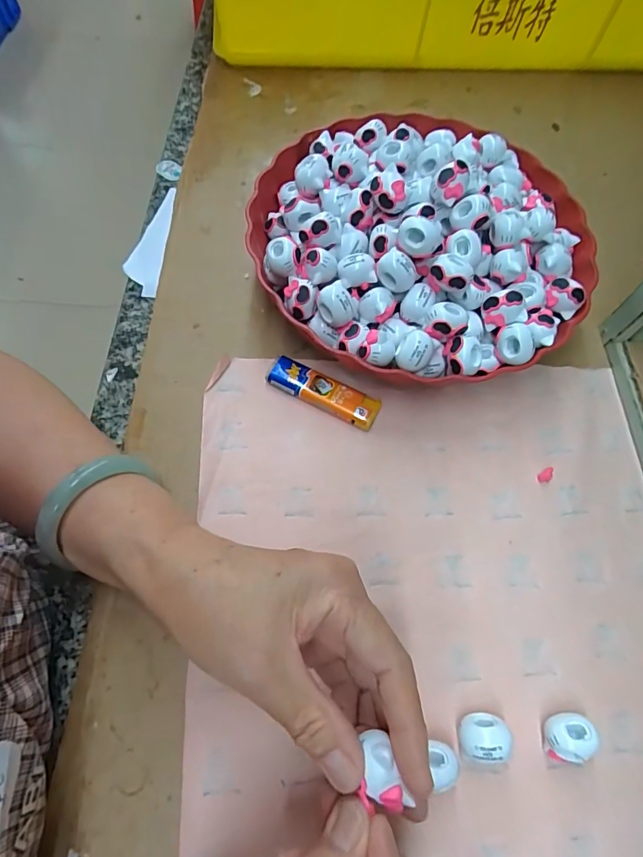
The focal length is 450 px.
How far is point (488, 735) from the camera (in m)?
0.221
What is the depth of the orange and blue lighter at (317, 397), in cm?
30.8
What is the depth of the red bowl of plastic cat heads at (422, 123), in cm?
32.2
